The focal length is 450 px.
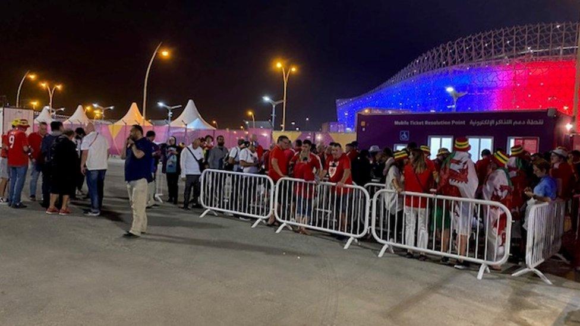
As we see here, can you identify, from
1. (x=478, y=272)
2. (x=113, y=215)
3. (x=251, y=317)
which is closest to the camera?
(x=251, y=317)

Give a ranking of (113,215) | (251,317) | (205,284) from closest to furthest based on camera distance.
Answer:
(251,317), (205,284), (113,215)

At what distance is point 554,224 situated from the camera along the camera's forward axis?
285 inches

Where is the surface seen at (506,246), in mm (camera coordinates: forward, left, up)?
(6164, -2970, -1152)

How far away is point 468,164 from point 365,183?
9.21 ft

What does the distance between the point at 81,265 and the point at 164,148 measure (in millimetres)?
7903

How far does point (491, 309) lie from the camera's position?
500 cm

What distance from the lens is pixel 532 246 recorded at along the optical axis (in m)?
6.27

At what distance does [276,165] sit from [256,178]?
70cm

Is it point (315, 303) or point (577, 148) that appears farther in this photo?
point (577, 148)

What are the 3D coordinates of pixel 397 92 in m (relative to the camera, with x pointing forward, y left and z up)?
(77.38, -18.61, 12.10)

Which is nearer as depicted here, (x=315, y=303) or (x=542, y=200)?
(x=315, y=303)

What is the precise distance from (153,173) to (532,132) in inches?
392

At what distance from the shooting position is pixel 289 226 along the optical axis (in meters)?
8.89

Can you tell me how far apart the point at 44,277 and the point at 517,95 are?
185ft

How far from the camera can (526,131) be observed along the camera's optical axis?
11.4 metres

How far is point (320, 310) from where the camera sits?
184 inches

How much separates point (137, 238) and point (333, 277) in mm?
3535

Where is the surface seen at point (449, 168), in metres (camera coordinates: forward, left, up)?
(6.93, -2.47, -0.09)

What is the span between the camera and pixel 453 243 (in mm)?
7172

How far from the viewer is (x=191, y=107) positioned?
4138cm

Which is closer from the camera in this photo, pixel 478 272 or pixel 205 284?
pixel 205 284

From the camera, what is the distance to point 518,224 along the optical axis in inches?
288
